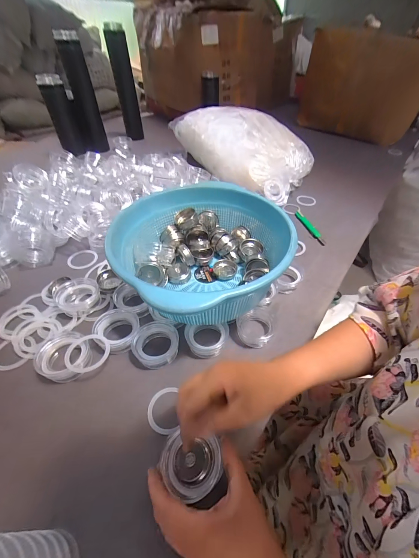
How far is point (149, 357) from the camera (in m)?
0.38
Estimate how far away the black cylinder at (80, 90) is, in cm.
86.5
